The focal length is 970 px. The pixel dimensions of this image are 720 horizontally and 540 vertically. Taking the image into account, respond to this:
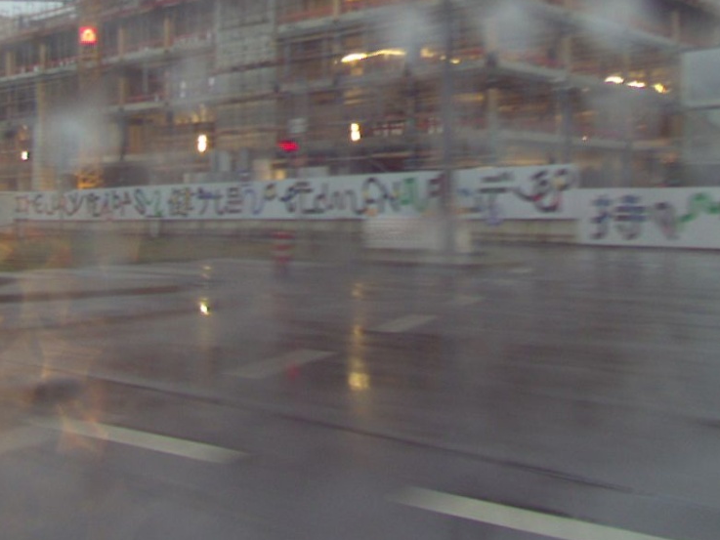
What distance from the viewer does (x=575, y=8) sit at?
58.4m

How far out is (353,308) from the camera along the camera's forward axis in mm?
13267

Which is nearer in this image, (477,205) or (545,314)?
(545,314)

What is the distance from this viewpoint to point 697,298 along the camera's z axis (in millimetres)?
33718

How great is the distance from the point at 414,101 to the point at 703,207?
24.3 meters

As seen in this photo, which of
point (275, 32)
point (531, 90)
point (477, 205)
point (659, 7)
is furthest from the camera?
point (659, 7)

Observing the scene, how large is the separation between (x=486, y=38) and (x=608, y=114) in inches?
997

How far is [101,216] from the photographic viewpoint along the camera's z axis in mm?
62555

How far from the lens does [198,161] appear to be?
66027mm

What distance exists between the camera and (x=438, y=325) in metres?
11.6

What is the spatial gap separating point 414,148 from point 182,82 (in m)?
19.4

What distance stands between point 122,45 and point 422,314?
2536 inches

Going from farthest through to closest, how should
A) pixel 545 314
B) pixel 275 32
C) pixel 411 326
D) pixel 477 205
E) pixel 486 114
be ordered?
pixel 275 32, pixel 486 114, pixel 477 205, pixel 545 314, pixel 411 326

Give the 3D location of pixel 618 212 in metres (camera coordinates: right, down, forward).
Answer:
(9.27, -2.03, 35.50)

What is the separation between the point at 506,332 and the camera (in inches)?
426

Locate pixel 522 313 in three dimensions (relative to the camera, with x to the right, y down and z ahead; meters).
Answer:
(2.07, 0.54, 12.77)

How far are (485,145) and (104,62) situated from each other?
1380 inches

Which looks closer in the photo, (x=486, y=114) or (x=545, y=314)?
(x=545, y=314)

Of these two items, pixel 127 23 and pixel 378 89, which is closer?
pixel 378 89

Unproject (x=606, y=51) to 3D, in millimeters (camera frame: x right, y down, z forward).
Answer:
(16976, -14722, 67198)

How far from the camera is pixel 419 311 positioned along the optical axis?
42.0ft

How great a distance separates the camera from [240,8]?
63145mm

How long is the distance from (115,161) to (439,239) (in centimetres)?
4925
